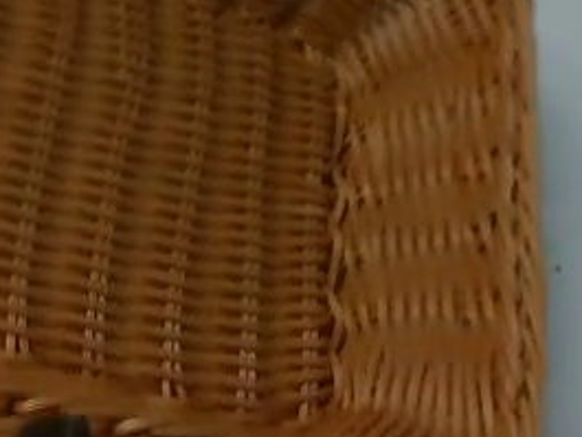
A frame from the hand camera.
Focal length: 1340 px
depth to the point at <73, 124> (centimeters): 39
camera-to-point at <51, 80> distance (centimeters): 39
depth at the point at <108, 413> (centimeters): 30
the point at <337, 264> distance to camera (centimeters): 42
